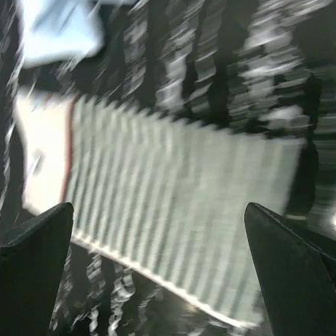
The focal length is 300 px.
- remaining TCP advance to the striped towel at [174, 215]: 11.0 cm
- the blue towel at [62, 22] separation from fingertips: 36.9 cm
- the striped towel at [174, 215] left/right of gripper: Right
